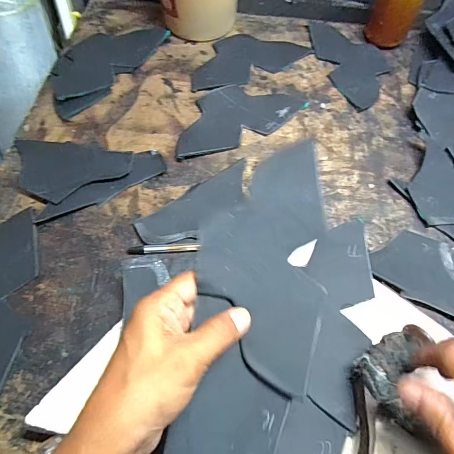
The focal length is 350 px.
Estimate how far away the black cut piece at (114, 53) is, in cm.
48.5
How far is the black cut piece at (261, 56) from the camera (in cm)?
49.8
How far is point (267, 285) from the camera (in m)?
0.247
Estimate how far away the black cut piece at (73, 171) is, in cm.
39.4
